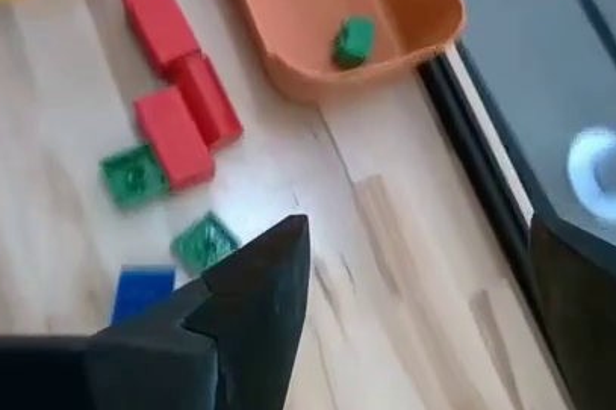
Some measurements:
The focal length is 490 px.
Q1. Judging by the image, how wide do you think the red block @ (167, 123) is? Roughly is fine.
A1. I'd estimate 1 inch.

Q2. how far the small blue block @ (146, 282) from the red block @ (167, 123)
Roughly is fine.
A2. I get 4 inches.

